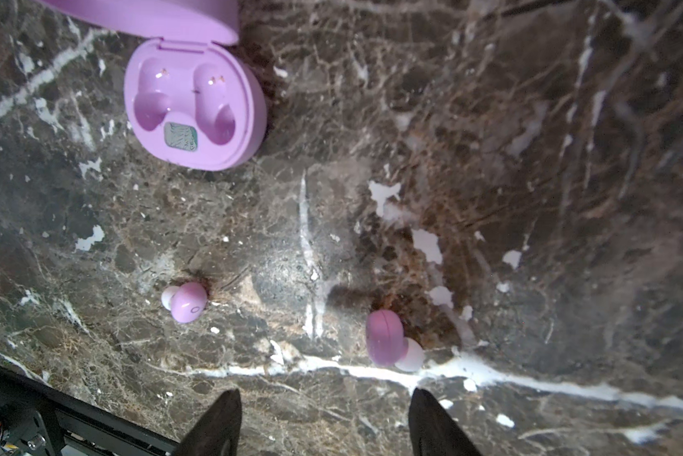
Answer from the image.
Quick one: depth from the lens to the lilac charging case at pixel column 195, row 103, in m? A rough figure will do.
0.10
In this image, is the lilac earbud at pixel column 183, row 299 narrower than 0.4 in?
No
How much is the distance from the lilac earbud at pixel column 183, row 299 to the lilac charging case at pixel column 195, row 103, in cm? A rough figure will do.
9
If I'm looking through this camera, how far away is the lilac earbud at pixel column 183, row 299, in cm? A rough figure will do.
14
